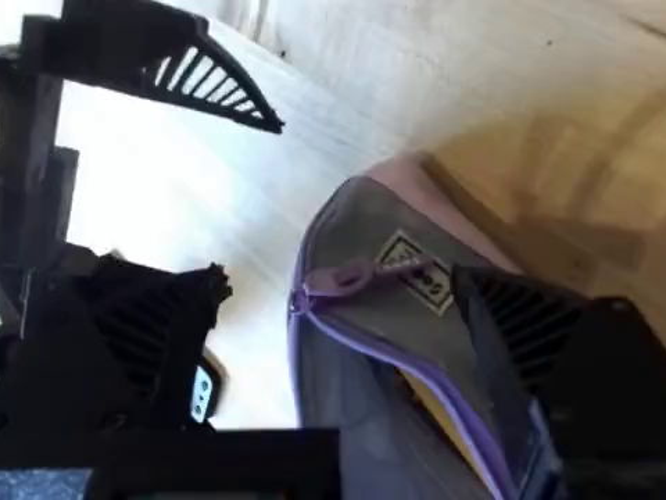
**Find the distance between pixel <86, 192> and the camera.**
approx. 548mm

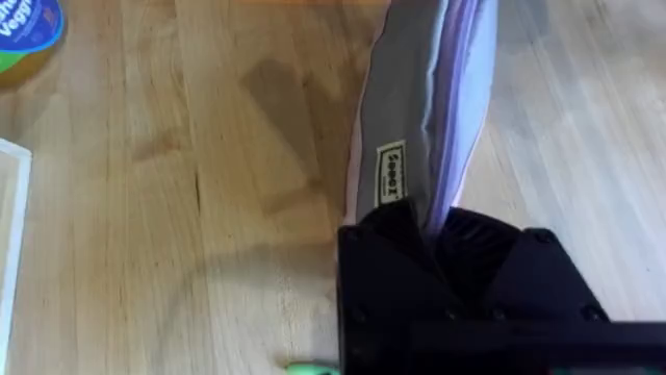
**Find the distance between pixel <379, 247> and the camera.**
approx. 129mm

